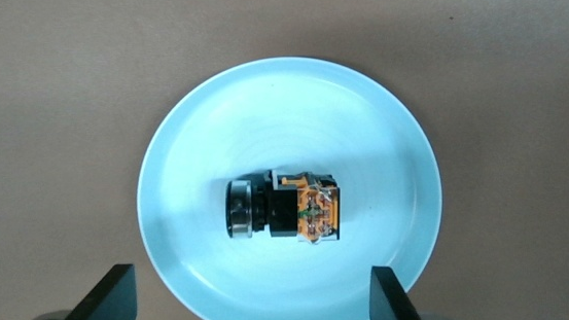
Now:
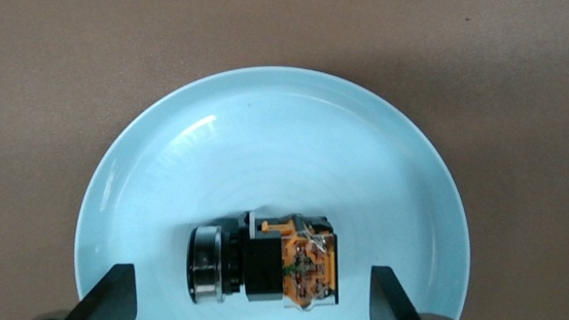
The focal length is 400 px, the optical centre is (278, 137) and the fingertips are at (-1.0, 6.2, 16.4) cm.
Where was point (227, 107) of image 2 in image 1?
[253, 88]
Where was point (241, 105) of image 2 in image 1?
[263, 86]
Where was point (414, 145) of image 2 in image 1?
[401, 118]
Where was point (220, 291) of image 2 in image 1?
[251, 229]
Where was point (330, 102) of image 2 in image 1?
[334, 83]
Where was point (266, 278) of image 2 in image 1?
[285, 219]
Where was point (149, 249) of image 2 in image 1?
[192, 197]
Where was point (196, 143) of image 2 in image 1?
[228, 116]
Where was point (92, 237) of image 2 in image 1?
[149, 188]
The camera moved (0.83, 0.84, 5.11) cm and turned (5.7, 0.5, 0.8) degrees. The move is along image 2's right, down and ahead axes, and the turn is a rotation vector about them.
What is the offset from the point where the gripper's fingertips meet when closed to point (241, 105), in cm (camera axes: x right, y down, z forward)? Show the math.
Match in image 1: (263, 86)
Lens distortion: small
With the camera's turn undone = (263, 86) rotated by (-5.7, -0.5, -0.8) degrees = (259, 126)
Parallax in y = 126 - 105 = 21 px
Pixels from centre = 126 - 137 = -11 px
Depth = (focal length · move down - pixels from centre · move ahead) / parallax = (400 · 0.84 - (-11) · 5.11) / 21 = (336 - (-56.21)) / 21 = 392.21 / 21 = 18.7 cm
Right of the camera = (x - centre x) · depth / focal length = (241 - 278) · 18.7 / 400 = -1.7 cm
Down from the camera = (y - centre y) · depth / focal length = (105 - 137) · 18.7 / 400 = -1.5 cm
Offset = (right, down, depth) - fingertips = (-1.7, -1.5, 18.7) - (-1.0, 6.2, 16.4) = (-0.7, -7.7, 2.3) cm
Is that point where the fingertips would close? no
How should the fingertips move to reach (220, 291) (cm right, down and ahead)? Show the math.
Match in image 1: (251, 229)
Lens distortion: small
With the camera's turn undone = (251, 229) rotated by (-5.7, -0.5, -0.8) degrees = (248, 273)
Parallax in x = 248 - 220 = 28 px
Pixels from centre = 248 - 278 = -30 px
Depth = (focal length · move right - pixels from centre · move ahead) / parallax = (400 · 0.83 - (-30) · 5.11) / 28 = (332 - (-153.3)) / 28 = 485.3 / 28 = 17.3 cm
Right of the camera = (x - centre x) · depth / focal length = (220 - 278) · 17.3 / 400 = -2.5 cm
Down from the camera = (y - centre y) · depth / focal length = (291 - 137) · 17.3 / 400 = 6.7 cm
Offset = (right, down, depth) - fingertips = (-2.5, 6.7, 17.3) - (-1.0, 6.2, 16.4) = (-1.5, 0.5, 0.9) cm
Is that point where the fingertips would close? maybe
